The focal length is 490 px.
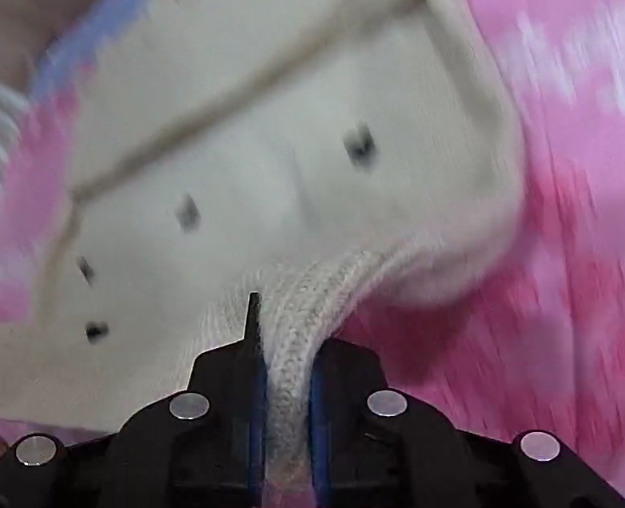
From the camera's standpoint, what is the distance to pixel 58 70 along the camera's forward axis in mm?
741

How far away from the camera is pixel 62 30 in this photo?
0.825 m

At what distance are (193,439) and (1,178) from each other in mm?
927

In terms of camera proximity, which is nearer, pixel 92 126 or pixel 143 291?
pixel 143 291

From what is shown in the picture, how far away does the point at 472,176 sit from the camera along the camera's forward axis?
22.0cm

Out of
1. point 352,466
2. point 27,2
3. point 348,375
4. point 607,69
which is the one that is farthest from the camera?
point 27,2

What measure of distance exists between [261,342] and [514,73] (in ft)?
0.670

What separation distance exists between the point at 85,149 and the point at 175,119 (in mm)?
166

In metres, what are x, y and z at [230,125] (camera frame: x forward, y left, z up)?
(0.349, 0.060, 0.093)

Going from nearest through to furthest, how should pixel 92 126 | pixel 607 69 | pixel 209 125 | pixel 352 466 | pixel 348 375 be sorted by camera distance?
pixel 352 466
pixel 348 375
pixel 607 69
pixel 209 125
pixel 92 126

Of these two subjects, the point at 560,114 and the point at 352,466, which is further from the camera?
the point at 560,114

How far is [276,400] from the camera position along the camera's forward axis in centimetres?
9.6

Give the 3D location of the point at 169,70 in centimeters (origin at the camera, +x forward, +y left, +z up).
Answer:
(42.2, 13.2, 16.8)

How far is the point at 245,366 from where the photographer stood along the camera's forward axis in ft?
0.317

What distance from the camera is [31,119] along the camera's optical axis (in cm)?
76.7

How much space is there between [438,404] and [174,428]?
0.529 ft

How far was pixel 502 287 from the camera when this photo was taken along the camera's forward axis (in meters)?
0.212

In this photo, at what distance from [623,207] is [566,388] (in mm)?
78

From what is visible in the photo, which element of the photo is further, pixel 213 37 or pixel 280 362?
pixel 213 37

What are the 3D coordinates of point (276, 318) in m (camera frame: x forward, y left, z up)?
(0.109, 0.008, -0.014)

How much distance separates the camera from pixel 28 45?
2.564 feet

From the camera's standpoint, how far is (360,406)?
84 mm
